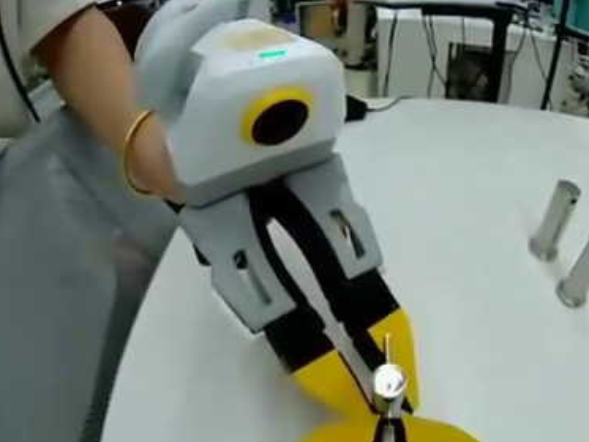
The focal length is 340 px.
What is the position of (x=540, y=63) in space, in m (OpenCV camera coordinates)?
(1.323, -0.999, 1.405)

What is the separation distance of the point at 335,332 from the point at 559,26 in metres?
1.88

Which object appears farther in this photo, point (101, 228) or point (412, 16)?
point (412, 16)

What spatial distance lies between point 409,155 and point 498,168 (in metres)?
0.10

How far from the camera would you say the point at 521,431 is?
0.391 feet

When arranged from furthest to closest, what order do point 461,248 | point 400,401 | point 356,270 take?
1. point 461,248
2. point 356,270
3. point 400,401

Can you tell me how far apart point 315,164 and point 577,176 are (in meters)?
0.33

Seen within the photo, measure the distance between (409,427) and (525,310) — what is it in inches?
5.68

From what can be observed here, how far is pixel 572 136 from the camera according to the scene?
0.35m

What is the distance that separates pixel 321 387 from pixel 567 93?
2644 mm

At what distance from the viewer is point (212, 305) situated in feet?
0.76

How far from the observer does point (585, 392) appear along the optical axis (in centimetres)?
12.1

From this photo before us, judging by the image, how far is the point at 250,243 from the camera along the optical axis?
0.464 feet

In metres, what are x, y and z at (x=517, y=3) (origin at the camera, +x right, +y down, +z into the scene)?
(0.330, -0.390, 0.383)

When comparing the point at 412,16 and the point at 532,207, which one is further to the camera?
the point at 412,16

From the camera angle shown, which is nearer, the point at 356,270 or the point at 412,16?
the point at 356,270

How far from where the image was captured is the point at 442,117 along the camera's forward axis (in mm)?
415

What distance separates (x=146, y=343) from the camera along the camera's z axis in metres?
0.22

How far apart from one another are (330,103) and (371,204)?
175 millimetres

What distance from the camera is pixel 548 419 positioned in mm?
118

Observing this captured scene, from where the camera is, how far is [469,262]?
0.710ft

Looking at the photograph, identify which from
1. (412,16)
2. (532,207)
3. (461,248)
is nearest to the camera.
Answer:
(461,248)

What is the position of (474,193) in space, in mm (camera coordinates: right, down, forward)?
(163, -30, 277)
